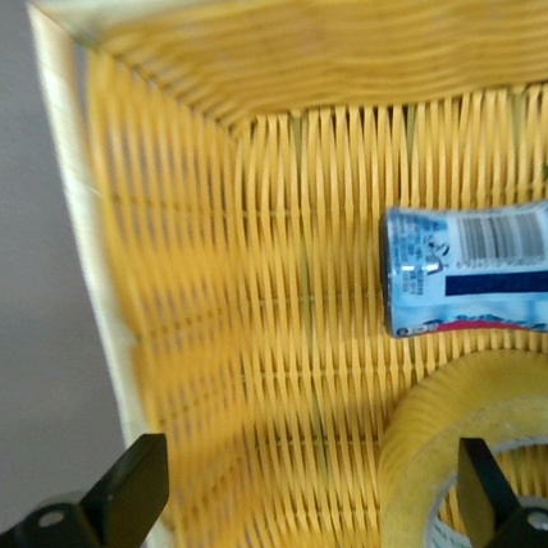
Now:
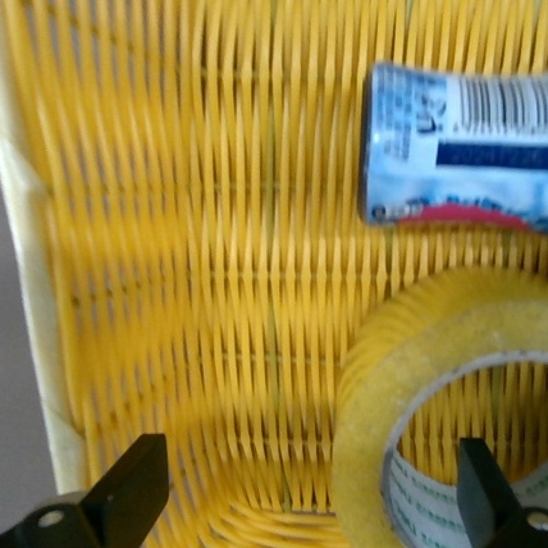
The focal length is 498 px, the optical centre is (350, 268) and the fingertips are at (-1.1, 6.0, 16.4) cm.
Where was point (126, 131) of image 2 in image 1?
[188, 274]
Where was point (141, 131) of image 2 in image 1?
[200, 271]
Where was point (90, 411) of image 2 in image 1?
[178, 509]
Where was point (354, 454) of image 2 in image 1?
[400, 531]
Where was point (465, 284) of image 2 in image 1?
[479, 374]
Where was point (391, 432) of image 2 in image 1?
[429, 511]
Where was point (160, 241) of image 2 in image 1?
[220, 355]
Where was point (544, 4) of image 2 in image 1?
[522, 133]
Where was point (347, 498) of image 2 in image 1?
out of view
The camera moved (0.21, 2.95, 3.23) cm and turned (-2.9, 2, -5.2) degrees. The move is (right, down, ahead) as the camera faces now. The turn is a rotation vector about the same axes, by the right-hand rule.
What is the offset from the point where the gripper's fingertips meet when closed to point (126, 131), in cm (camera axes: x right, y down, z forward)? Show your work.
In image 1: (188, 274)
Lens distortion: small
Without the rotation = (188, 274) rotated by (2.9, -2, 5.2) degrees = (170, 233)
Disparity in y = 233 − 131 = 102 px
Pixels from centre = 233 − 268 = -35 px
Depth = (focal length × move down − pixels from centre × move ahead) ÷ disparity = (498 × 2.95 − (-35) × 3.23) ÷ 102 = (1469.1 − (-113.05)) ÷ 102 = 1582.15 ÷ 102 = 15.5 cm
Right of the camera = (x − centre x) × depth ÷ focal length = (126 − 350) × 15.5 ÷ 498 = -7.0 cm
Down from the camera = (y − centre y) × depth ÷ focal length = (131 − 268) × 15.5 ÷ 498 = -4.3 cm
Offset = (right, down, depth) − fingertips = (-7.0, -4.3, 15.5) − (-1.1, 6.0, 16.4) = (-5.9, -10.3, -0.9) cm
If I closed now, would that point be between the fingertips? no
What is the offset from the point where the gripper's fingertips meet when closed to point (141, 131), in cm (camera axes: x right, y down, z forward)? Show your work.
In image 1: (200, 271)
Lens distortion: small
Without the rotation = (200, 271) rotated by (2.9, -2, 5.2) degrees = (182, 231)
Disparity in y = 231 − 131 = 100 px
Pixels from centre = 231 − 268 = -37 px
Depth = (focal length × move down − pixels from centre × move ahead) ÷ disparity = (498 × 2.95 − (-37) × 3.23) ÷ 100 = (1469.1 − (-119.51)) ÷ 100 = 1588.61 ÷ 100 = 15.9 cm
Right of the camera = (x − centre x) × depth ÷ focal length = (141 − 350) × 15.9 ÷ 498 = -6.7 cm
Down from the camera = (y − centre y) × depth ÷ focal length = (131 − 268) × 15.9 ÷ 498 = -4.4 cm
Offset = (right, down, depth) − fingertips = (-6.7, -4.4, 15.9) − (-1.1, 6.0, 16.4) = (-5.6, -10.4, -0.5) cm
If I closed now, would that point be between the fingertips? no
